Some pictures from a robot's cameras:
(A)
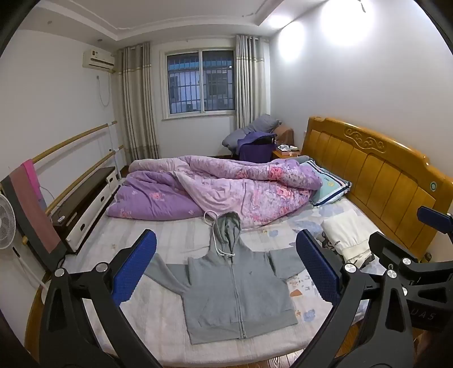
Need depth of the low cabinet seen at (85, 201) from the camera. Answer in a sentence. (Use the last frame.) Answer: It's about 1540 mm away.
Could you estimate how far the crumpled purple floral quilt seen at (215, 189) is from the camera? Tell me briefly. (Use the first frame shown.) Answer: 1200 mm or so.
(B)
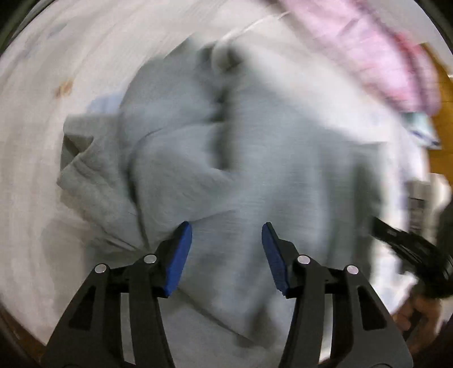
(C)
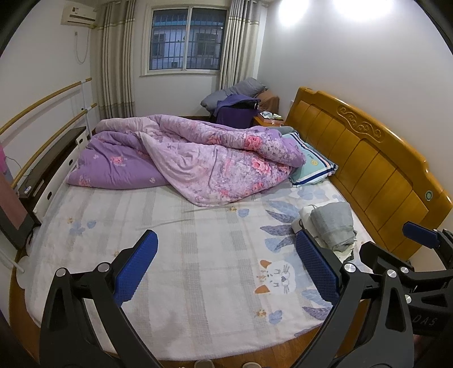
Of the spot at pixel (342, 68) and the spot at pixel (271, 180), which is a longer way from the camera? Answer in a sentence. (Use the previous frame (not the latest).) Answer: The farther one is the spot at pixel (342, 68).
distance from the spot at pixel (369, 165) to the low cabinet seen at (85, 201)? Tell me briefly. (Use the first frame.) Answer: Roughly 2839 mm.
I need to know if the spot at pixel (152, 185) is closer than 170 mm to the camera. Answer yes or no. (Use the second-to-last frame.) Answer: yes
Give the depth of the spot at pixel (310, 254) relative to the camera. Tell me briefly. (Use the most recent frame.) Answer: 95 mm or so.
